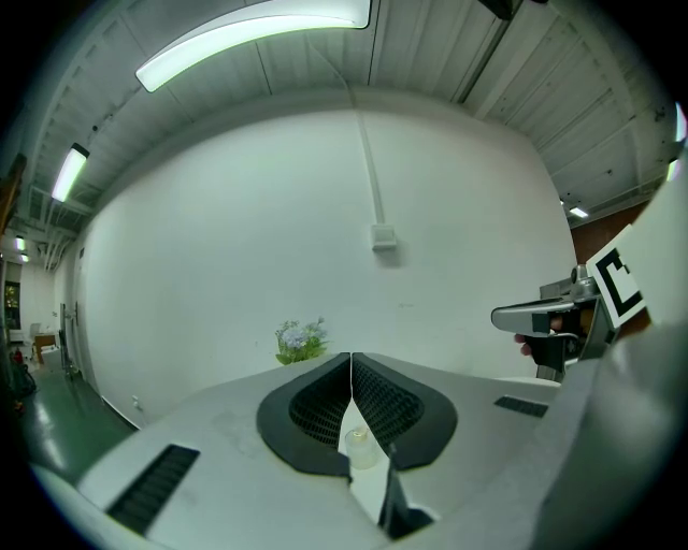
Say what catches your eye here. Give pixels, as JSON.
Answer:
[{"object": "small container", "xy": [355, 446]}]

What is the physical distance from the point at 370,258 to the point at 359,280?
0.093m

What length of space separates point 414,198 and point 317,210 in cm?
41.3

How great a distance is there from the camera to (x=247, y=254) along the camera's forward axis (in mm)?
578

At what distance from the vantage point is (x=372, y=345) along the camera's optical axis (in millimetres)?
550

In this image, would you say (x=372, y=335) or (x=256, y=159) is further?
(x=256, y=159)

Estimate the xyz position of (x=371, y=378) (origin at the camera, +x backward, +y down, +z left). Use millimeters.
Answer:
(-83, 60, -14)

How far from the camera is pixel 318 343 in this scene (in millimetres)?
432

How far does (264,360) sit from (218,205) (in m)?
0.704

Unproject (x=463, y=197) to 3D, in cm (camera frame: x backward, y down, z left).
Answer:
(-64.7, -37.8, -57.3)

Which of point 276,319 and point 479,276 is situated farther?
point 479,276

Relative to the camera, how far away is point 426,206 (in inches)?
24.76

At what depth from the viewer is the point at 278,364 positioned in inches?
20.84

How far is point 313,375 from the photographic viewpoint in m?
0.078

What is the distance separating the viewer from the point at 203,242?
0.579 meters

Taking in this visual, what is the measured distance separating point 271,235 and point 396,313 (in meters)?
0.556

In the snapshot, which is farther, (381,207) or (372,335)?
(381,207)

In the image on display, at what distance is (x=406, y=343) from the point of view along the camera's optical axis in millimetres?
554
